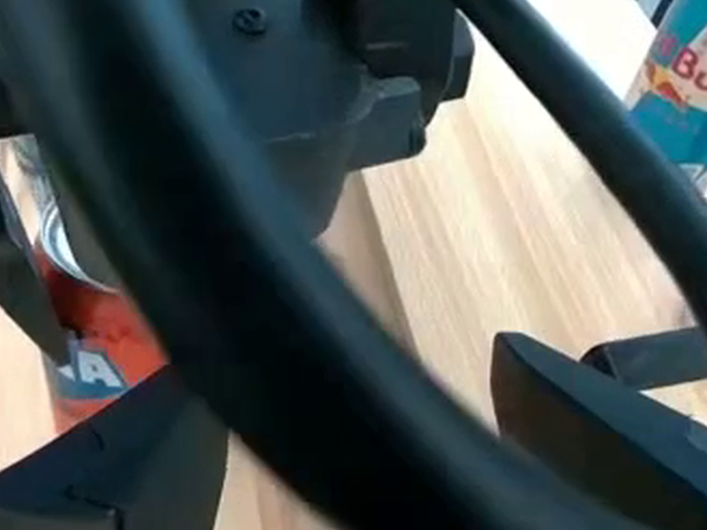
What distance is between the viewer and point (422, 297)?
1.001ft

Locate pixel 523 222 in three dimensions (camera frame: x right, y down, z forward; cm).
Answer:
(7.8, -2.0, 33.0)

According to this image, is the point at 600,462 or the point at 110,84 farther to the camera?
the point at 600,462

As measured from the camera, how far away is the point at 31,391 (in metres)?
0.31

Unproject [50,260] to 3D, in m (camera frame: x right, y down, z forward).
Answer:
(-0.087, -0.001, 0.194)

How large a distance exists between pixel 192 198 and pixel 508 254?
11.38 inches

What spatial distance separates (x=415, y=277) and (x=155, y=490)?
0.25m

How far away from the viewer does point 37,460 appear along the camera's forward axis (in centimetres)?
6.5

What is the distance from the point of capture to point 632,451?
71mm

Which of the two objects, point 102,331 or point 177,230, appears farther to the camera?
point 102,331

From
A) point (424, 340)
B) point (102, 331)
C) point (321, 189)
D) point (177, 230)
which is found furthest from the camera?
point (424, 340)

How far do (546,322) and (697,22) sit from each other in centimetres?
13.0

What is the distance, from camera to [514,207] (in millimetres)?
336

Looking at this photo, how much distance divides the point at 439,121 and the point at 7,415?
0.25 m

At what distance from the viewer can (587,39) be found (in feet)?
1.33

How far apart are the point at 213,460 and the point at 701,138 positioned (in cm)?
27.5

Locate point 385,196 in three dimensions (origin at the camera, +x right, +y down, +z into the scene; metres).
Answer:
(0.015, -0.033, 0.333)

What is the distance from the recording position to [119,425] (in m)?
0.07

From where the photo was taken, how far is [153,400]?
0.264 ft

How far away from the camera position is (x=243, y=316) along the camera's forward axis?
1.66 inches

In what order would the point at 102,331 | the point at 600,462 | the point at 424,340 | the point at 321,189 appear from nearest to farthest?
the point at 600,462 → the point at 321,189 → the point at 102,331 → the point at 424,340

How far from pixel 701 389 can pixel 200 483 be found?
10.24 inches
